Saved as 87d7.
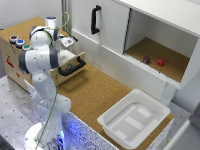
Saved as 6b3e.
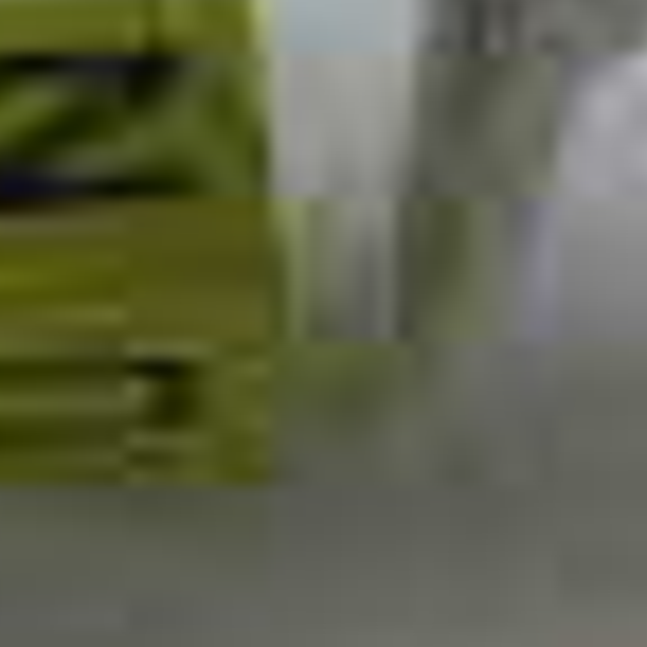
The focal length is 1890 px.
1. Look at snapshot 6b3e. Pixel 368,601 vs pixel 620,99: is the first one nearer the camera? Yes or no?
yes
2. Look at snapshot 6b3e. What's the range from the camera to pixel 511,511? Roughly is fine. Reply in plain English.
From the look of it, pixel 511,511 is 180 mm from the camera.
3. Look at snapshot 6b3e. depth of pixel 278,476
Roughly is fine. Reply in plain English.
Pixel 278,476 sits 181 mm from the camera.
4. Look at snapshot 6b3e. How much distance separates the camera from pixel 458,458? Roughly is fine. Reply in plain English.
In camera coordinates, pixel 458,458 has a depth of 183 mm.
